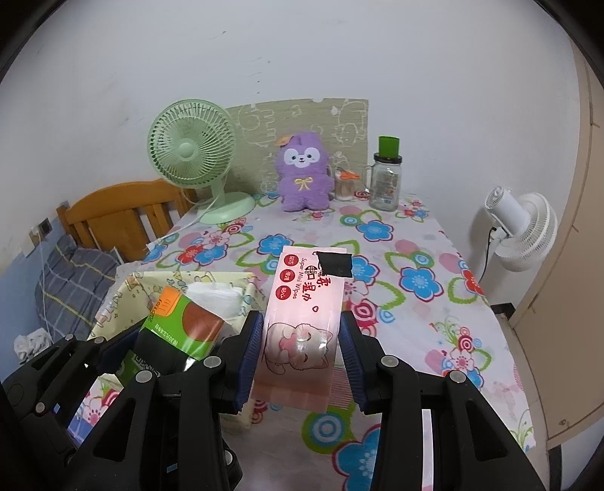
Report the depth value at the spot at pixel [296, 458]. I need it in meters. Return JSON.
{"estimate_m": 0.172}
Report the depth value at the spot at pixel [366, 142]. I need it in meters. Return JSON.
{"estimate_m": 0.595}
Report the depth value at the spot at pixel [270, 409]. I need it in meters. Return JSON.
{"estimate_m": 0.219}
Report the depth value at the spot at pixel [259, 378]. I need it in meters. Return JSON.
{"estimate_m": 0.109}
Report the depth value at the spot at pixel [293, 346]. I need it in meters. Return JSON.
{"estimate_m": 0.112}
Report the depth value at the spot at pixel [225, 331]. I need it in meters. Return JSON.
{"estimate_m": 0.121}
